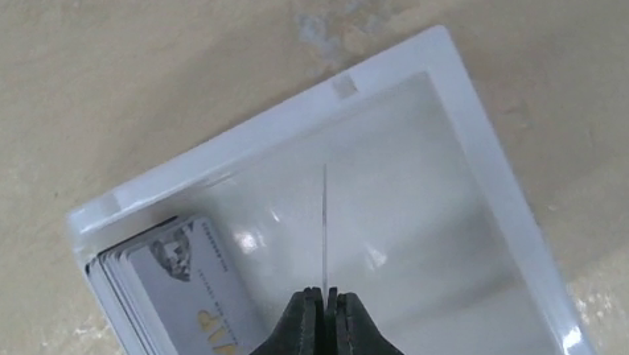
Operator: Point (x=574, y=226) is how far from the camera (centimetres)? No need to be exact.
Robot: about 25 cm
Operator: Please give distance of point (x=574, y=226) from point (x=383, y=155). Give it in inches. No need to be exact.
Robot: about 4 in
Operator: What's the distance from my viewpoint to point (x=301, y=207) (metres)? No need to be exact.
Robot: about 0.27 m
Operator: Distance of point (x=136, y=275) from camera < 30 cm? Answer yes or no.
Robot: yes
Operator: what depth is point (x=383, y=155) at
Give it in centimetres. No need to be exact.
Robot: about 26 cm
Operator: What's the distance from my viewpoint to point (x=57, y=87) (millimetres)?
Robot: about 280 mm
